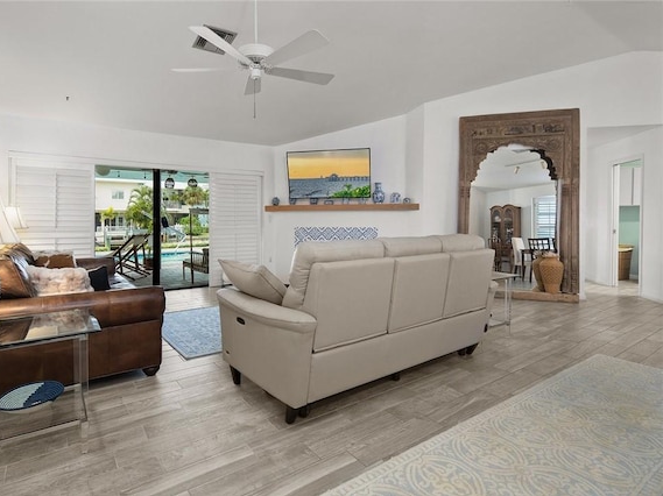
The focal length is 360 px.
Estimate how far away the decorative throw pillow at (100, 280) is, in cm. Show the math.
Endpoints: (97, 267), (102, 291)
Real size ≈ 23.1 cm
Size in the image = √((102 - 97)² + (291 - 267)²) = 25 px
Distance from the camera = focal length · real size / size in the image = 360 · 23.1 / 25 = 332.6 cm
